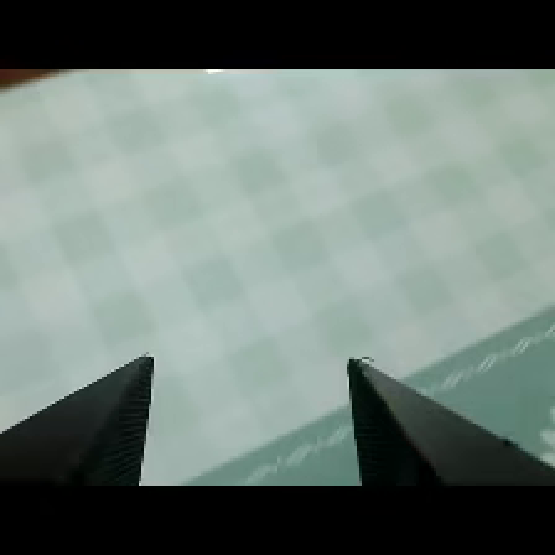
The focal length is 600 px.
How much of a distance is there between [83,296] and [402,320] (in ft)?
0.824

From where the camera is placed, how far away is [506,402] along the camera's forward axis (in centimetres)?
46.8

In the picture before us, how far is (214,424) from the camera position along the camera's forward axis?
1.437 feet

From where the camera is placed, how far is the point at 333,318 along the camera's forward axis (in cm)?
47.2

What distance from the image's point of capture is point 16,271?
0.451 metres

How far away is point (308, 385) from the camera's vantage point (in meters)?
0.454

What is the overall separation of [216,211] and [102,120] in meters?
0.126

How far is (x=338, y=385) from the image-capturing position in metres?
0.457

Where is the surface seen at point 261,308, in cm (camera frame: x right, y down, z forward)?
(0.2, 1.7, 46.7)

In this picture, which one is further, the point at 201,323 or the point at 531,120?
the point at 531,120

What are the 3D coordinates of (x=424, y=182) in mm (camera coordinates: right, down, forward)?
(146, -92, 522)

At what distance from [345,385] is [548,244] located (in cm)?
22.5

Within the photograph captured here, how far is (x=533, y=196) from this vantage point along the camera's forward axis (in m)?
0.531

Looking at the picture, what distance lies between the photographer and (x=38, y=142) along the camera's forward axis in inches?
19.16

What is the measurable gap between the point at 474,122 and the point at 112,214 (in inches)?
13.35

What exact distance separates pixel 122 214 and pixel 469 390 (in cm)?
30.8

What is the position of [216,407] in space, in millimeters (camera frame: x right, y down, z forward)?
(-31, 89, 441)

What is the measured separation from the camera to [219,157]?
0.504 metres

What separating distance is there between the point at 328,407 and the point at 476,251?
188 mm
